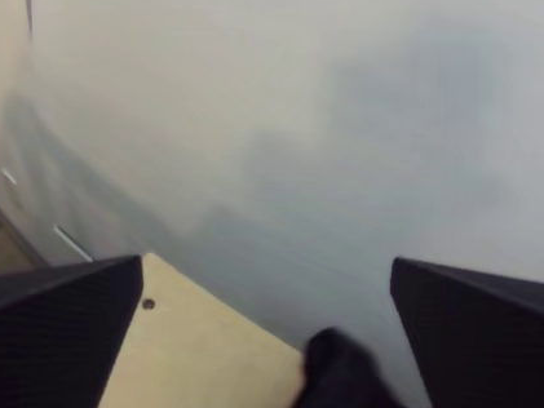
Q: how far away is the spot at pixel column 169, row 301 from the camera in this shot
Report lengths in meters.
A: 0.233 m or so.
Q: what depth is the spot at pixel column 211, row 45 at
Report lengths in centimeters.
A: Roughly 31.5 cm from the viewpoint.
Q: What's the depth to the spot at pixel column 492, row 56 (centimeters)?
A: Its depth is about 20.7 cm.
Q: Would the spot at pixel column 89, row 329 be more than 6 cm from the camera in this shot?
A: Yep.
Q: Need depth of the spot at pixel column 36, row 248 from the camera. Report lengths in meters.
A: That's 1.017 m.
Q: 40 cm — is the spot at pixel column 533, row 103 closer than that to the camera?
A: Yep.
